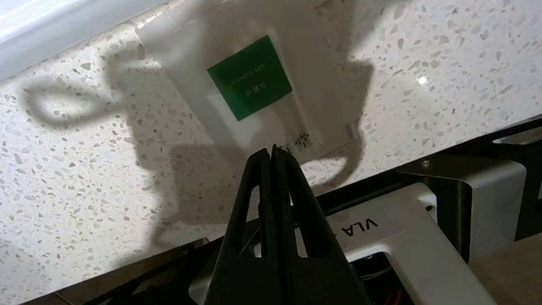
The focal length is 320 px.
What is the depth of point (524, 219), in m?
0.347
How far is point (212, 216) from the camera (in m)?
0.194
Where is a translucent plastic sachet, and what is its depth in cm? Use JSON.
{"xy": [273, 70], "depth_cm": 13.7}
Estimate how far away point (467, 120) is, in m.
0.173
